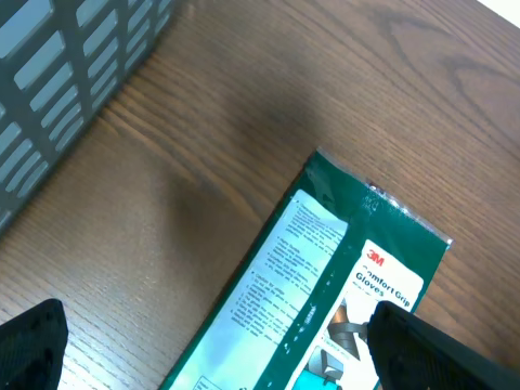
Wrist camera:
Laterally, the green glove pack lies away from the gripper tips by 4.1 inches right.
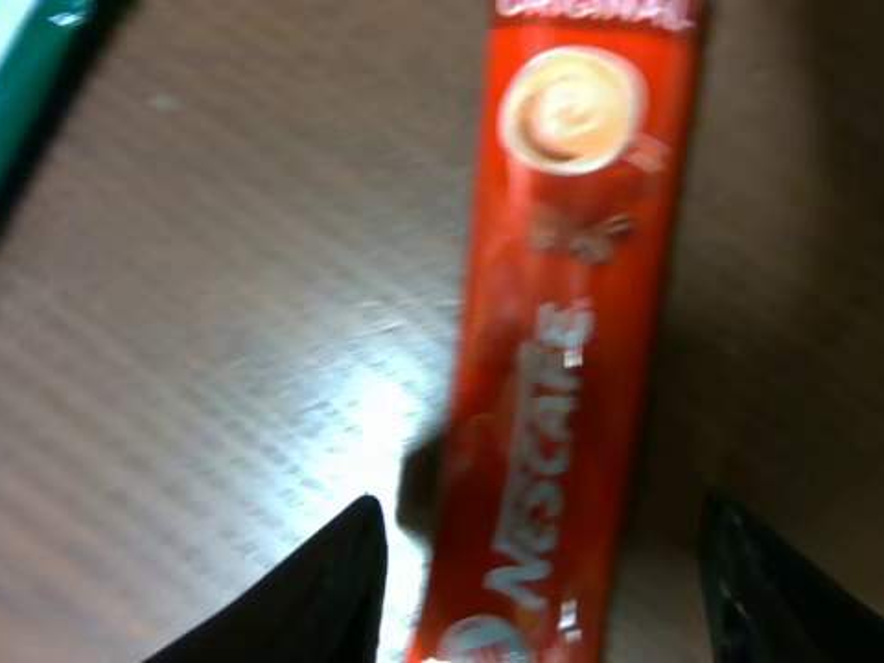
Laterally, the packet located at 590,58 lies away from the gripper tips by 0.3 inches right.
